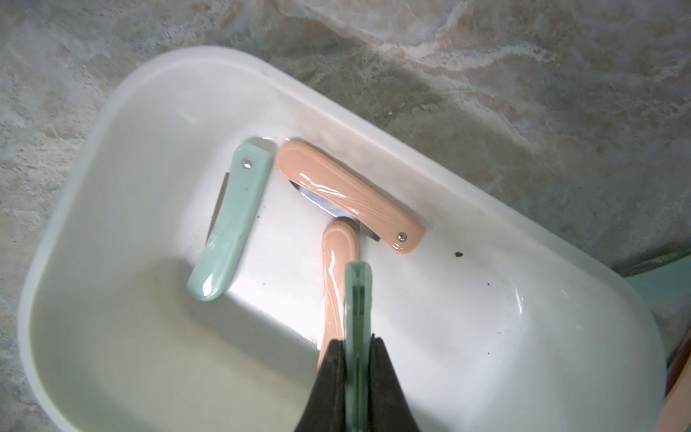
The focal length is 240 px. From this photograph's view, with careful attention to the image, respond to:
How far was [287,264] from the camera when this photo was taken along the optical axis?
154mm

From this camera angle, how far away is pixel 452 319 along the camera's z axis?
158mm

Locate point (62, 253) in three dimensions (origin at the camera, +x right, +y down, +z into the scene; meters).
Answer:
(-0.128, 0.017, 0.108)

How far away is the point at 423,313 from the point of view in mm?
158

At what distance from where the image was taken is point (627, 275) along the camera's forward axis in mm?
157

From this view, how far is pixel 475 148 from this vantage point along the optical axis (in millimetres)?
153

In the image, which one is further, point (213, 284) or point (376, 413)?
point (213, 284)

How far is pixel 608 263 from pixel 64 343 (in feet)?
1.007

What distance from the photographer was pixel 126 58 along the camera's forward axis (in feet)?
0.475

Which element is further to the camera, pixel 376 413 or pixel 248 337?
pixel 248 337

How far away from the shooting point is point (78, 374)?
112mm

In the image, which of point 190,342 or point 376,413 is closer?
point 376,413

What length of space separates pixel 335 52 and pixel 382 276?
132 mm

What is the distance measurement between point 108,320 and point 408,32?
0.743 ft

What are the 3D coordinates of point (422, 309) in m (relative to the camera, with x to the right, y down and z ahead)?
(0.047, 0.058, 0.158)

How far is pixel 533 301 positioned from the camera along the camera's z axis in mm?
159

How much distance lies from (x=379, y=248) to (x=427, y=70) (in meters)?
0.106
